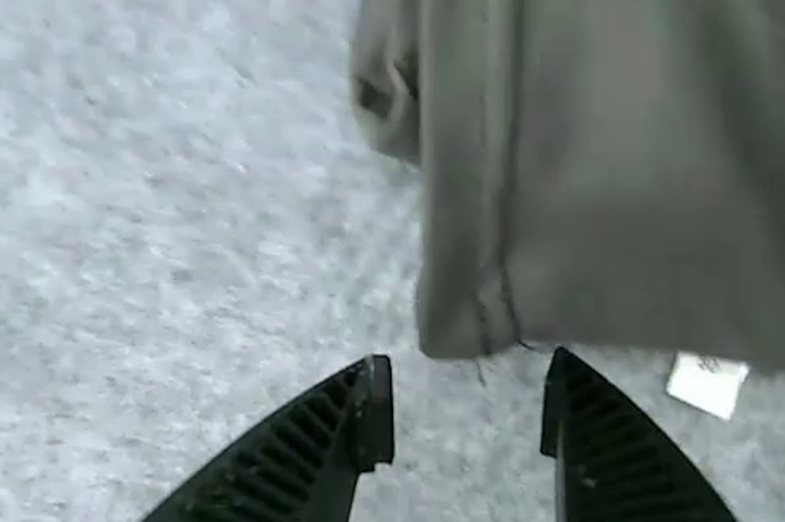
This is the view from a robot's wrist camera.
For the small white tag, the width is 1.7 centimeters.
